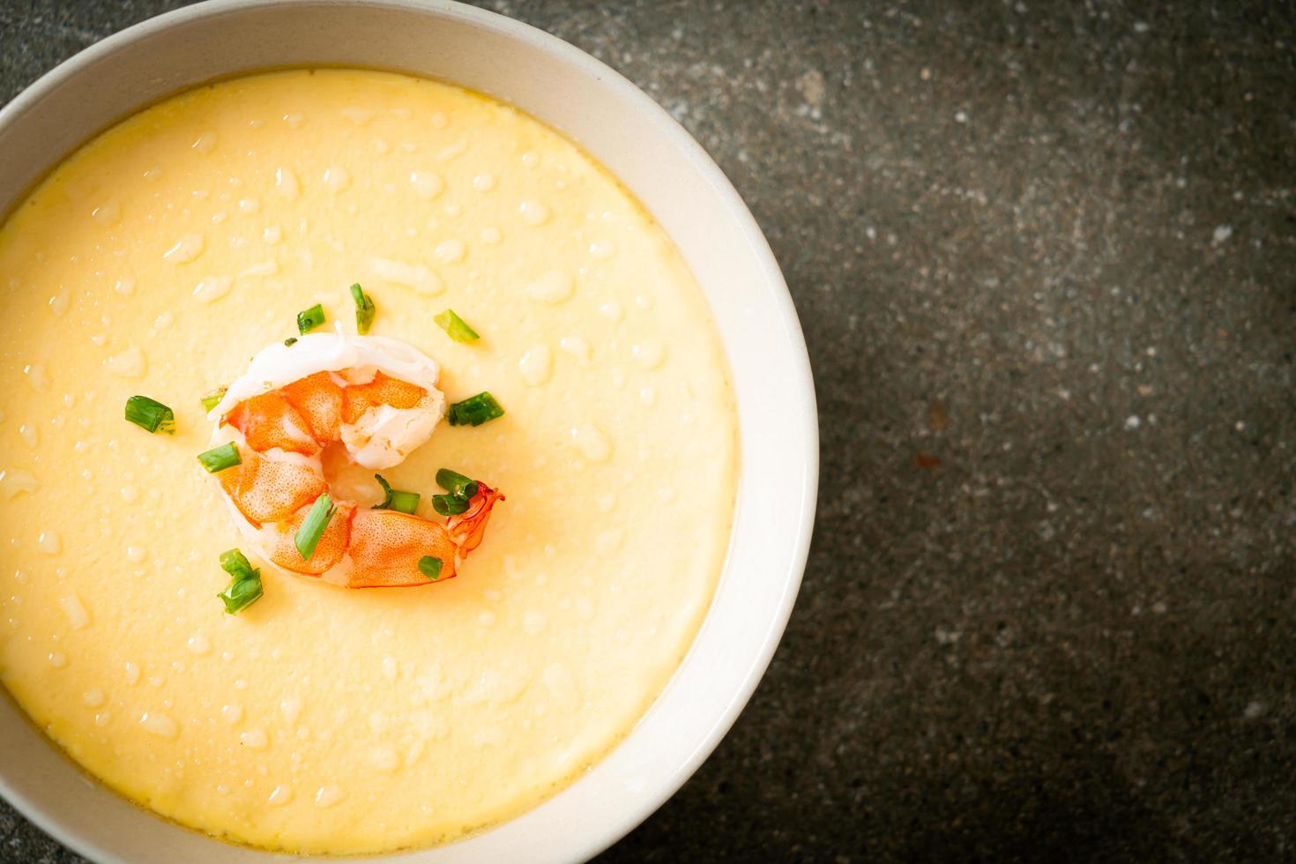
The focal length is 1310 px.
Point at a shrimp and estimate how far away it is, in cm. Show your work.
Position in the image: (349, 424)
Opposite edges: (266, 348), (421, 584)
Size in the image = sqrt((421 - 266)^2 + (584 - 348)^2) = 282 px
True size: about 4.4 cm
Distance from the camera = focal length * true size / size in the image = 1310 * 4.4 / 282 = 20.4 cm
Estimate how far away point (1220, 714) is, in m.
0.27
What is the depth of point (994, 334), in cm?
26.4
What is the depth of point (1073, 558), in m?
0.27
